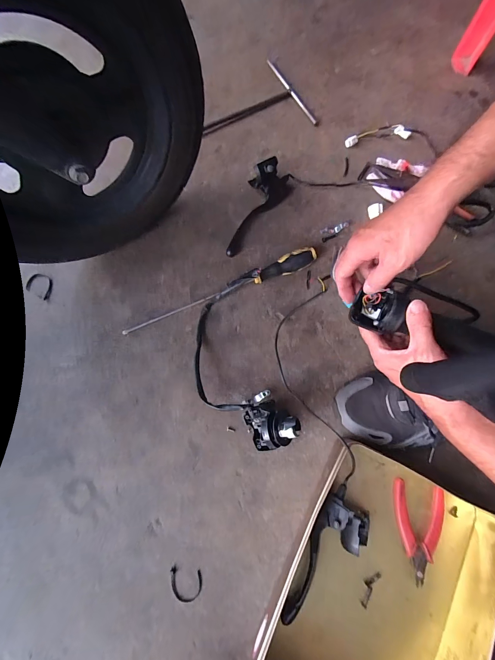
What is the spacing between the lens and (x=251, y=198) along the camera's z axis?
21.65 inches

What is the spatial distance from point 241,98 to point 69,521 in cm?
82.4

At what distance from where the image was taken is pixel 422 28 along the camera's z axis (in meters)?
0.678

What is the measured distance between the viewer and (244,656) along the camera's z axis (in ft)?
1.248

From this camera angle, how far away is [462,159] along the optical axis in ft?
0.828

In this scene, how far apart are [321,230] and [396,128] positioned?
0.275 m

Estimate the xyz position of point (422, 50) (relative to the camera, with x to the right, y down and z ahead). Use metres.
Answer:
(0.387, -0.618, 0.658)

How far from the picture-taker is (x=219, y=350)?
48.6cm

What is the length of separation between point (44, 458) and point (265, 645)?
38.1 centimetres

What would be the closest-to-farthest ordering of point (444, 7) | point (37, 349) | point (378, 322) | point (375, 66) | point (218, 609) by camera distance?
point (378, 322) < point (218, 609) < point (37, 349) < point (375, 66) < point (444, 7)

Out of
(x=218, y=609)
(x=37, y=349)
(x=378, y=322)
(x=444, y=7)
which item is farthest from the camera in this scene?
(x=444, y=7)

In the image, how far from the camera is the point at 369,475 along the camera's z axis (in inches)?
16.42

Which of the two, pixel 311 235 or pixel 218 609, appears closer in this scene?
pixel 218 609

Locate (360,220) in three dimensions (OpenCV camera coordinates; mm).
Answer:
(200, -195, 527)

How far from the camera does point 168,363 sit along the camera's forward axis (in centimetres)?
48.2

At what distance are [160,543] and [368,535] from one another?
0.285 metres

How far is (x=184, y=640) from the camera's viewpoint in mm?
398

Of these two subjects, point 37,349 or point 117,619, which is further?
point 37,349

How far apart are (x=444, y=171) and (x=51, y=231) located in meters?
0.476

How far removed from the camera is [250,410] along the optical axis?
1.344 feet

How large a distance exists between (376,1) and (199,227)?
0.707 m

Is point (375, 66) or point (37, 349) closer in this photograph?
point (37, 349)

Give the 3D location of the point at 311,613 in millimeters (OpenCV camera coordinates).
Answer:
(81, 361, 378)
